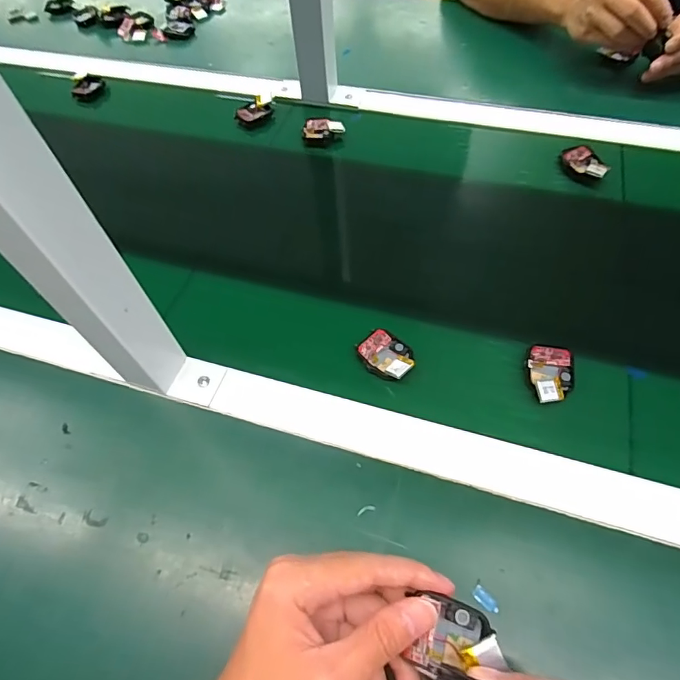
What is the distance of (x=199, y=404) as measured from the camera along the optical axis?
15.20 inches

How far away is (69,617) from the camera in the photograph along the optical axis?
0.311 m

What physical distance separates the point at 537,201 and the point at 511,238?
51mm

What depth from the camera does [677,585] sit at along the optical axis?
0.301 meters

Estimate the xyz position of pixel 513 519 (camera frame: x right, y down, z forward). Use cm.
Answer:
(12.3, 12.7, 32.8)

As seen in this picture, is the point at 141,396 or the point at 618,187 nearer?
the point at 141,396

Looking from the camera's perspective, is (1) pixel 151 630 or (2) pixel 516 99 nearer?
(1) pixel 151 630

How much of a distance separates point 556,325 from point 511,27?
479mm

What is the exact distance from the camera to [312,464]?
35.5cm

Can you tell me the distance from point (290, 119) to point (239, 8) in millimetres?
313

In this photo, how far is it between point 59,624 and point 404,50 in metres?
0.773

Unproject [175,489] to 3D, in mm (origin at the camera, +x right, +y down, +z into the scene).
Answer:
(-125, 114, 353)

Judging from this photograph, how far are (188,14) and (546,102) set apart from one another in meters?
0.579

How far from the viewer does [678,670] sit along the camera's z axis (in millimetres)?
282

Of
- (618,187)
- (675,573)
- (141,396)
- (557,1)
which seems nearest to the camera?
(675,573)

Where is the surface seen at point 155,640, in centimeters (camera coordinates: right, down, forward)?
(-12.0, 19.6, 30.2)

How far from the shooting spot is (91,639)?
30.4 centimetres

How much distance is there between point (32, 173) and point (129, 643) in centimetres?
29.0

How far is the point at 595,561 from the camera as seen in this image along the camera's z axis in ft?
1.026

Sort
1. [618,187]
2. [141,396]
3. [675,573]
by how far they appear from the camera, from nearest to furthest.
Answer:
[675,573] < [141,396] < [618,187]

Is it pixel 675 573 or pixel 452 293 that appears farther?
pixel 452 293

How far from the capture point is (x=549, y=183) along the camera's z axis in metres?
0.515

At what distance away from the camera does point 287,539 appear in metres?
0.332
